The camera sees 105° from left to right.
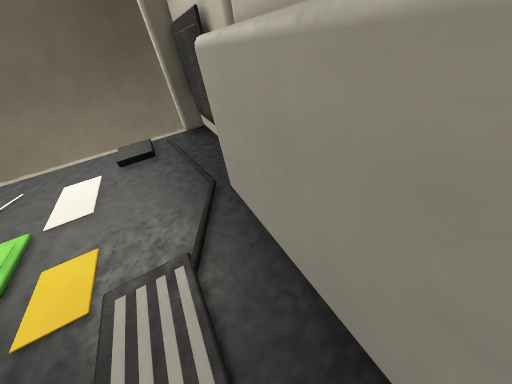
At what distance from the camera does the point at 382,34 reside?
0.499ft

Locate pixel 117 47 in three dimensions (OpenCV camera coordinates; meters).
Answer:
(-1.918, -2.001, 2.722)

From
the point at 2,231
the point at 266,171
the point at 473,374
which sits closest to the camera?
the point at 473,374

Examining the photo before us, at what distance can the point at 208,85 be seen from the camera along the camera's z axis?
59.0cm

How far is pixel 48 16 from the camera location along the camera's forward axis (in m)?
2.32

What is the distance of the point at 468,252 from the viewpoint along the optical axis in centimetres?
15.9

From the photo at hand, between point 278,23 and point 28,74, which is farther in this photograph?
point 28,74

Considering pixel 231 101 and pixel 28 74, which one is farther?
pixel 28 74

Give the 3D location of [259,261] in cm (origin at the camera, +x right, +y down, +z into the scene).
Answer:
(1.1, 21.6, 61.1)

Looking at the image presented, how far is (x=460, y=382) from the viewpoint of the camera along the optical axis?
21.5 centimetres

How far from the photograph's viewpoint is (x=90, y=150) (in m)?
3.15

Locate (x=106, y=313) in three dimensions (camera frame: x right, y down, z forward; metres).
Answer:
(-0.396, 0.322, 0.520)

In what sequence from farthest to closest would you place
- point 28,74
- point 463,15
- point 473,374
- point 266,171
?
point 28,74 → point 266,171 → point 473,374 → point 463,15

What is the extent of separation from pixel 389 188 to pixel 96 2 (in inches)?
152.67

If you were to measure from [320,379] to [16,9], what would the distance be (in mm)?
4121

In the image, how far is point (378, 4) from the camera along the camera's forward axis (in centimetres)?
14.9

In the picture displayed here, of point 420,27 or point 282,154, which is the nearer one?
point 420,27

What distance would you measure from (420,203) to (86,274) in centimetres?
88.9

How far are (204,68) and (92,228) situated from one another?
802 mm

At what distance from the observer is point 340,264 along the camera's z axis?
33.5 cm

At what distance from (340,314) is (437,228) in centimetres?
32.8

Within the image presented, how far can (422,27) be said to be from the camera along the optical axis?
13.1 centimetres

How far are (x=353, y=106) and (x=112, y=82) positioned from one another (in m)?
3.78
